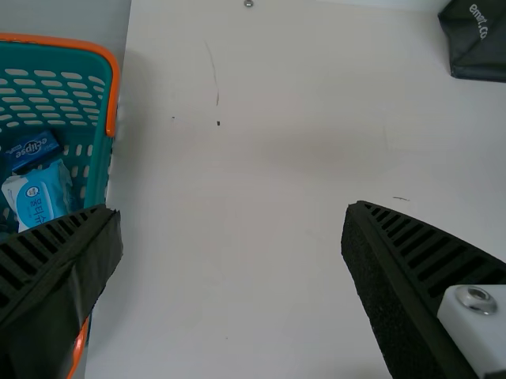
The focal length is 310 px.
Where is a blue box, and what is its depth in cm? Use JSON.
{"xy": [33, 151], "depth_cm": 47.9}
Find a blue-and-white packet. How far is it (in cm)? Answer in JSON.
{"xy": [44, 198], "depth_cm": 42.6}
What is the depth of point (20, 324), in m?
0.063
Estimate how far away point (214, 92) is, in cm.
41.5
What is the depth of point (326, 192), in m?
0.392
